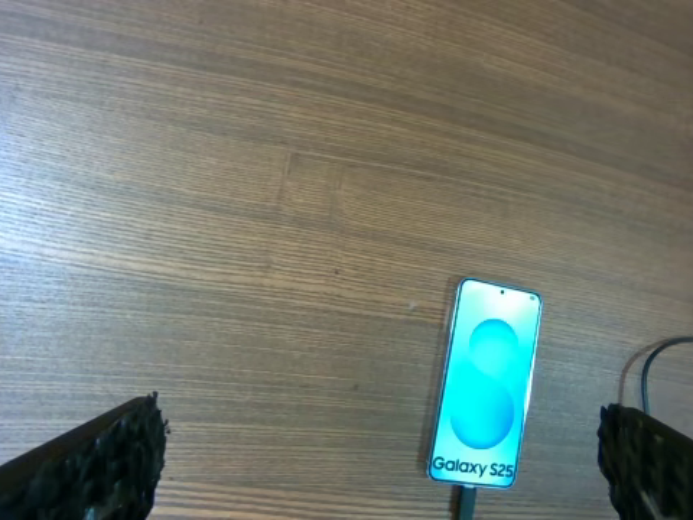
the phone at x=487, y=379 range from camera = 0.334 m.
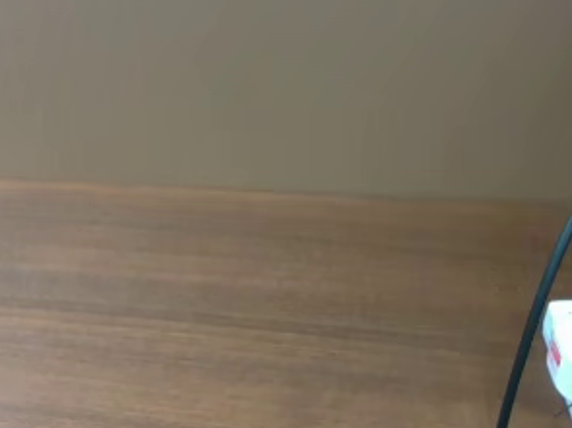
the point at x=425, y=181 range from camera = 0.632 m.
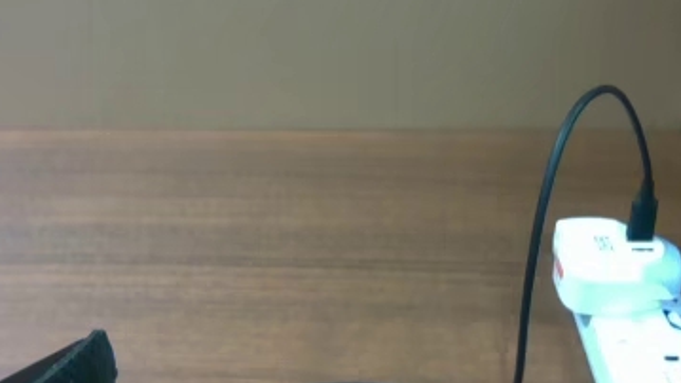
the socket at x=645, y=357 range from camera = 0.309 m.
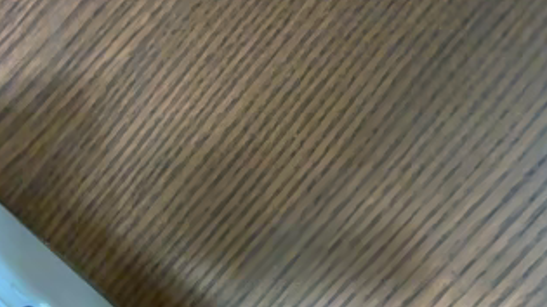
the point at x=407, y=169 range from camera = 0.121 m.
